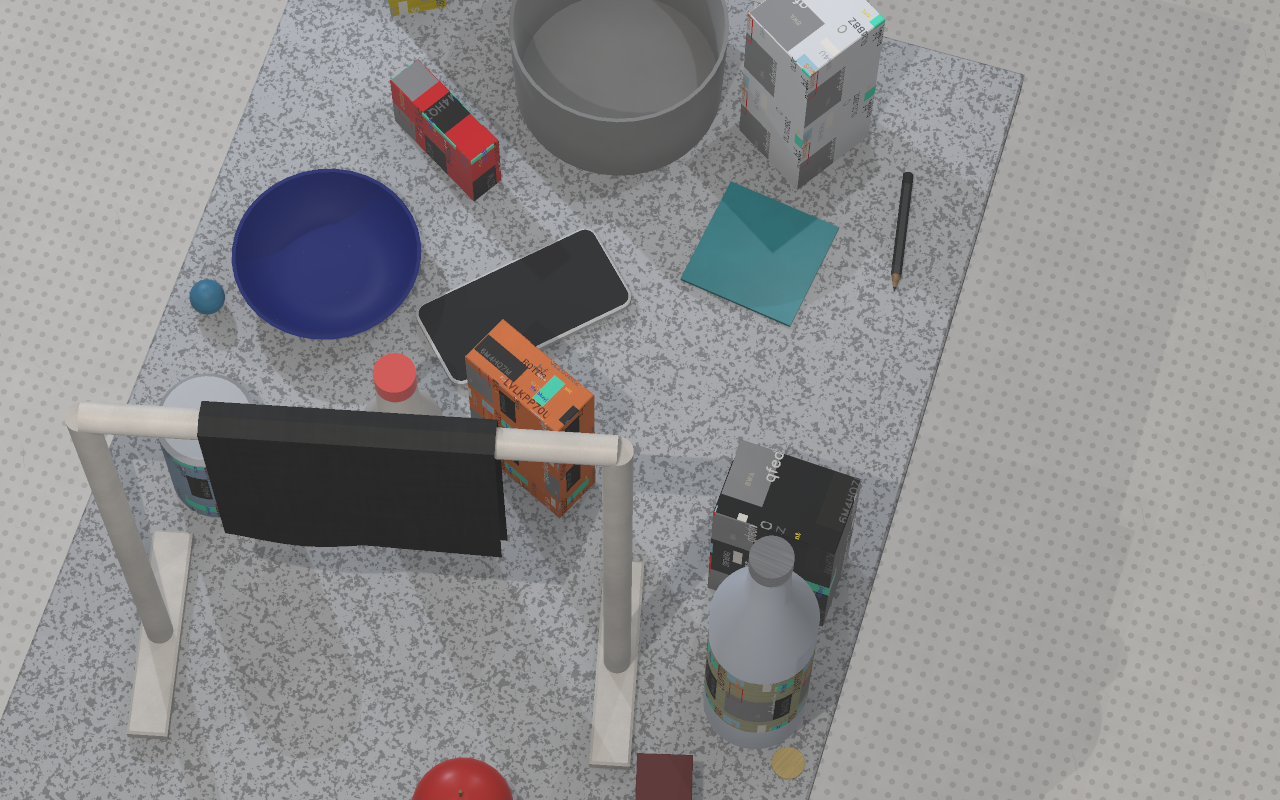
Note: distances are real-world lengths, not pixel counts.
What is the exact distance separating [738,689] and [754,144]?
1.670 feet

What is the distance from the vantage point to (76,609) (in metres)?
2.54

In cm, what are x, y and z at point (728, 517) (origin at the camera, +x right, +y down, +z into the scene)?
(6.2, 8.3, 240.8)

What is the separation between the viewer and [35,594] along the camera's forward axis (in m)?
3.53

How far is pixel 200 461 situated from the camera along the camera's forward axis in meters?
2.47

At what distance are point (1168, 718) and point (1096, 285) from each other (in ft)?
1.60

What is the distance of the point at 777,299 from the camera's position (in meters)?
2.64

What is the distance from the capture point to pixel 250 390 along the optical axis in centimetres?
261.3

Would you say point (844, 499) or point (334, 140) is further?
point (334, 140)

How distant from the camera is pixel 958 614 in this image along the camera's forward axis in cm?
352.5

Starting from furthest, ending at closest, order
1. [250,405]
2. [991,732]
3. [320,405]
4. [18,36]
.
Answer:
[18,36], [991,732], [320,405], [250,405]

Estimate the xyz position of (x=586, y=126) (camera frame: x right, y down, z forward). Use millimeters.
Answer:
(-41, -209, 2615)

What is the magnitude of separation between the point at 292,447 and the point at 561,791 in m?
0.46

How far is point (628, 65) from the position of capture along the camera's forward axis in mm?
2722

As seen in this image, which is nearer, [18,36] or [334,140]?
[334,140]

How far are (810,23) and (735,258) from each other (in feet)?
0.72

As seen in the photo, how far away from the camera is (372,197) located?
2656mm
